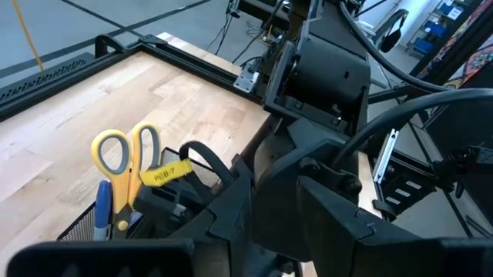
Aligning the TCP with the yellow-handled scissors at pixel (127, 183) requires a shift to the left.
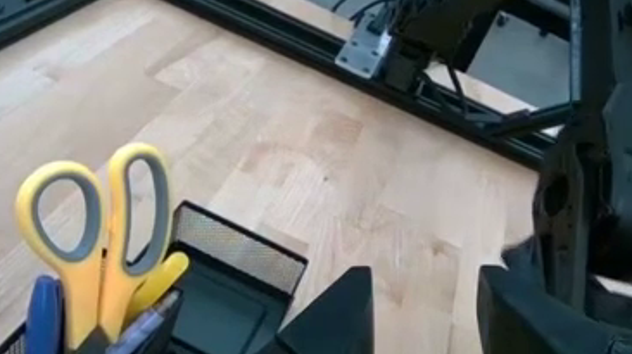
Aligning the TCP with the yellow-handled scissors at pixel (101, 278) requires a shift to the left.
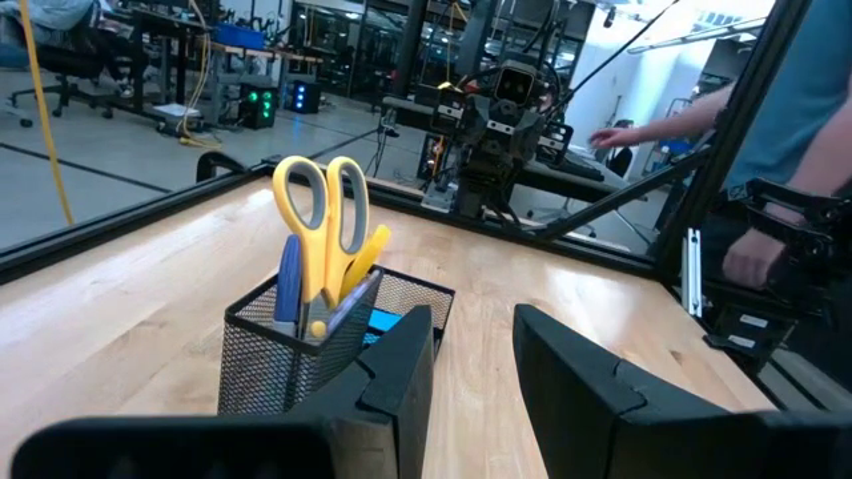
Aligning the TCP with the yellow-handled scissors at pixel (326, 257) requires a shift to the left.
